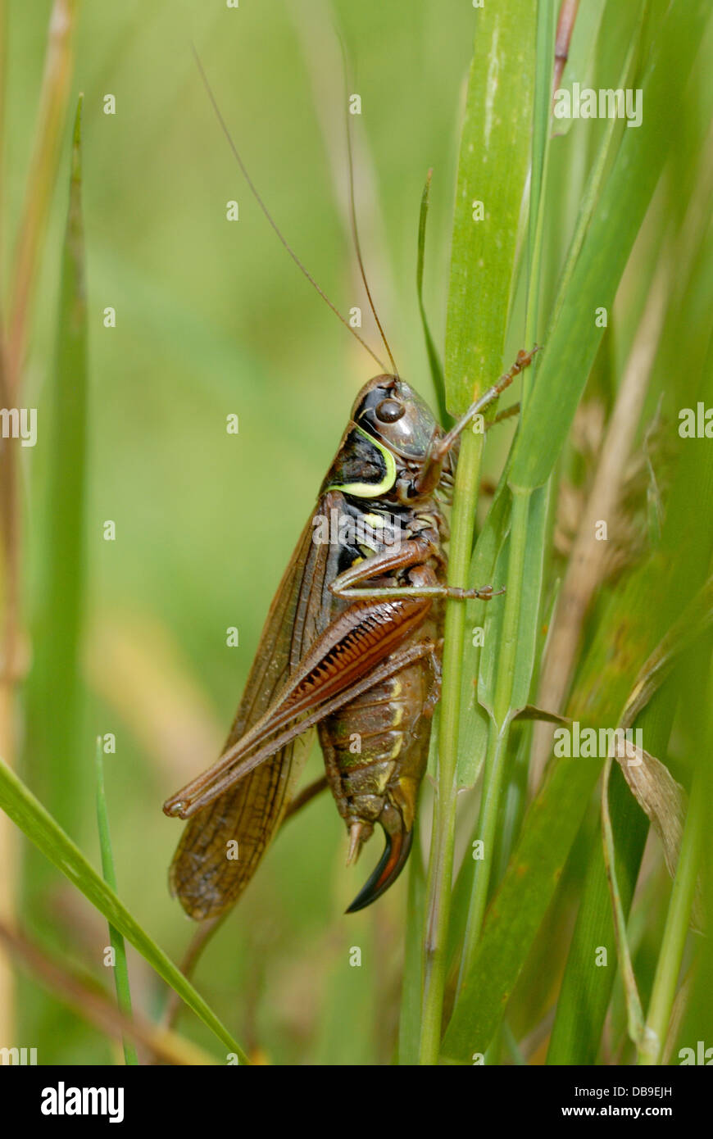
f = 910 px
please estimate depth for the bush cricket
Answer in a sentence.

From the viewpoint of this photo, the bush cricket is 3.5 centimeters away.

What width must the gripper clear to close on the bush cricket? Answer in a sentence.

The bush cricket is approximately 0.7 centimeters in width.

